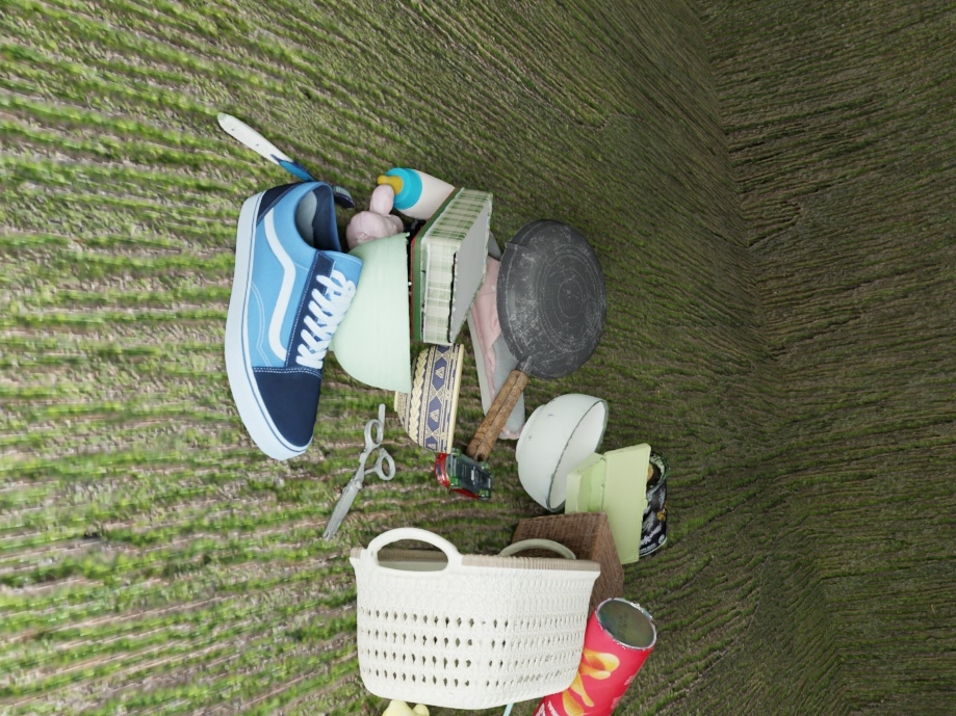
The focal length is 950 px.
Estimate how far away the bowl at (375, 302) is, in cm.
88.6
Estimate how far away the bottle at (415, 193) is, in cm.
106.6
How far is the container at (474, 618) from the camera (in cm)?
87.8
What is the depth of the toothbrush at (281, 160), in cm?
90.0
